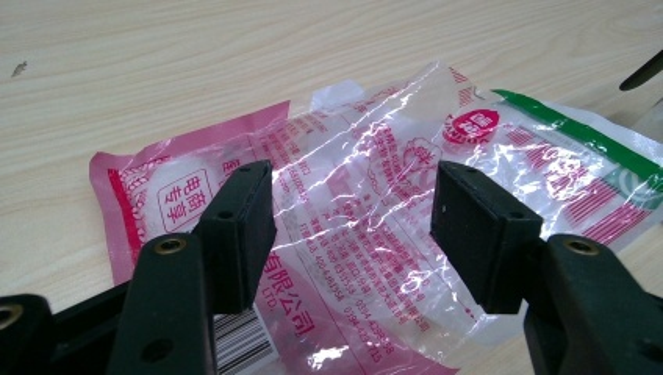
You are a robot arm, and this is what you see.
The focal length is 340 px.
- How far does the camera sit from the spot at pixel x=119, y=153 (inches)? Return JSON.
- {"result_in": 7.4}
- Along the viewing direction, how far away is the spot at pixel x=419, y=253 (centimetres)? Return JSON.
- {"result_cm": 13.7}
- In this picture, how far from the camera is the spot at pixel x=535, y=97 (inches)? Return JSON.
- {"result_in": 9.8}
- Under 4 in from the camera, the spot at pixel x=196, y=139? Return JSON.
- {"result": false}
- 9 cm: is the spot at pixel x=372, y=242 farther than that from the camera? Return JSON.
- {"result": true}
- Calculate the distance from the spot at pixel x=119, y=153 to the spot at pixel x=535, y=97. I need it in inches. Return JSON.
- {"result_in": 11.0}
